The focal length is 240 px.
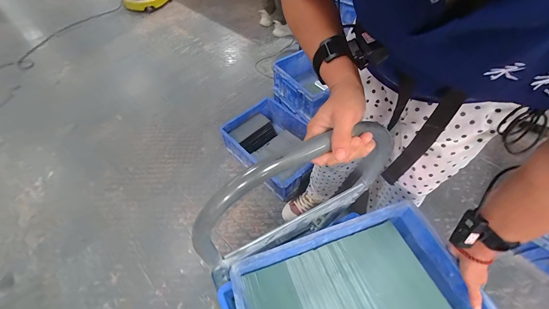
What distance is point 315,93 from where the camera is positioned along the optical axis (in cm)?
112.5

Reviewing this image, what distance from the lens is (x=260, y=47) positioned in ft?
6.629

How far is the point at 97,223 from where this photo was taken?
104.5cm

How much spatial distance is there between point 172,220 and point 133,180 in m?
0.344

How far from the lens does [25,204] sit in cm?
107.1

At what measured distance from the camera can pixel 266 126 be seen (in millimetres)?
1298

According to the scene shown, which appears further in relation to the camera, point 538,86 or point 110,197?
point 110,197

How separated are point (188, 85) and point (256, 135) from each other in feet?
2.333

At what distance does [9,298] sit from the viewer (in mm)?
871

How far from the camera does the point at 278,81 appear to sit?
4.357 feet

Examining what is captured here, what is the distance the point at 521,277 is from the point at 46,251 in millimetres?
1891

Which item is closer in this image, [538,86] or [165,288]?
[538,86]

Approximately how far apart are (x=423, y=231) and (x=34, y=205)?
60.41 inches

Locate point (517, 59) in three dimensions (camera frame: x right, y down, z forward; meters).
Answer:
(0.198, -0.077, 0.195)

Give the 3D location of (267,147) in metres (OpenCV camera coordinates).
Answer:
(-0.037, -0.037, 1.195)

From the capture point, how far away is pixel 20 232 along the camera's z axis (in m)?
1.047

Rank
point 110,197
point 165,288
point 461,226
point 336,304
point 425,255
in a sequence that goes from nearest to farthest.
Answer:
point 461,226 → point 336,304 → point 425,255 → point 165,288 → point 110,197

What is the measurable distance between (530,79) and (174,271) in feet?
3.560

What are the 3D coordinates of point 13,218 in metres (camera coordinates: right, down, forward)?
(-1.172, 0.289, 1.076)

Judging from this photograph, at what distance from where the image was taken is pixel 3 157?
116.3 centimetres

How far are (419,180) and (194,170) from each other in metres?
1.032

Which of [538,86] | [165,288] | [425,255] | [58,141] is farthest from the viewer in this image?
[58,141]

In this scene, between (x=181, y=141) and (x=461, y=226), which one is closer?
(x=461, y=226)
